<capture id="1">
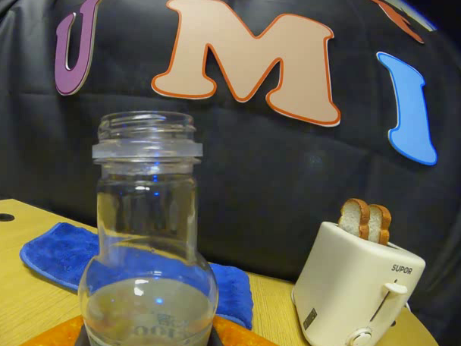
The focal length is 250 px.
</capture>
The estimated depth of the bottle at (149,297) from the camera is 8 cm.
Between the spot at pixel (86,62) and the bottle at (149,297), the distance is 60 cm.
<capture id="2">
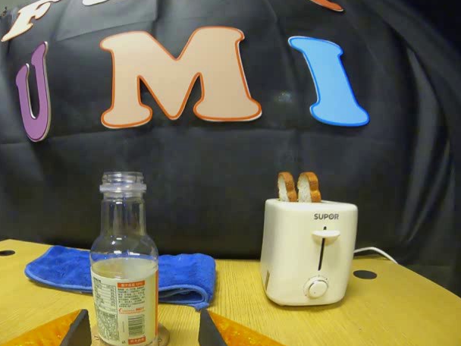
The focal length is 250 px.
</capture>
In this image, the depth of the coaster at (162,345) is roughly 19 cm.
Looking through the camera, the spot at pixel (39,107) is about 52 cm away.
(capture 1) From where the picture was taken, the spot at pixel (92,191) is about 49 cm away.
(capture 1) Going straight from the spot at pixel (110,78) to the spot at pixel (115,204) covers 53 cm.
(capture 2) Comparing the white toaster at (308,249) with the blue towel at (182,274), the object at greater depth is the blue towel.
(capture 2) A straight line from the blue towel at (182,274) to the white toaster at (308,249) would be 20 cm long.
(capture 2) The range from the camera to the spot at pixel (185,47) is 55 cm.
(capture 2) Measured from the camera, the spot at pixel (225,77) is 55 cm away.
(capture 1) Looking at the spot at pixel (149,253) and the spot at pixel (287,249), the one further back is the spot at pixel (287,249).
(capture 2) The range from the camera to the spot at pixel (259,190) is 54 cm.
